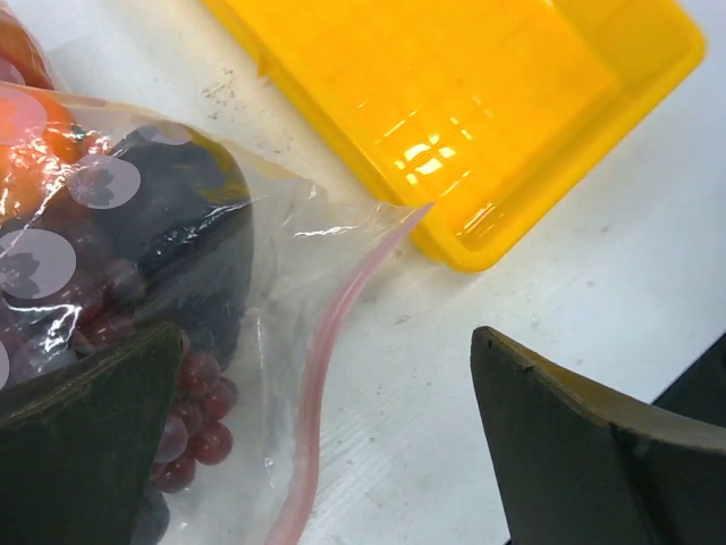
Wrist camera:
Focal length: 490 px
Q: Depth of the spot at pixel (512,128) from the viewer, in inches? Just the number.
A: 14.5
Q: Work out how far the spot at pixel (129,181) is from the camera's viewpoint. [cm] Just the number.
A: 18.7
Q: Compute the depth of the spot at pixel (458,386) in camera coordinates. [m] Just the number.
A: 0.329
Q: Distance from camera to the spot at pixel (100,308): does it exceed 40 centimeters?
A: No
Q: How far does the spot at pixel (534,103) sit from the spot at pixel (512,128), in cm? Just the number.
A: 2.9
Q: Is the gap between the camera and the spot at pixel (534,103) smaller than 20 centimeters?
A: No
